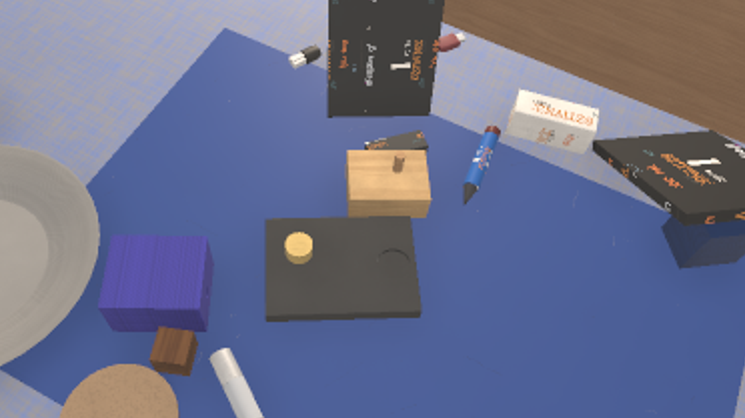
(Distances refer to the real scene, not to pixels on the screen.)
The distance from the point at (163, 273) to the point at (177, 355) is 0.067 m.
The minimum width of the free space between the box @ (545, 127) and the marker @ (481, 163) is 0.010 m.
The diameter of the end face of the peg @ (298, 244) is 0.024 m.
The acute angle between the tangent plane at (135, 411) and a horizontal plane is 0°.
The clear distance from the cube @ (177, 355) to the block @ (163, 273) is 0.006 m.
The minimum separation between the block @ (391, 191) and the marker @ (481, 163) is 0.035 m.
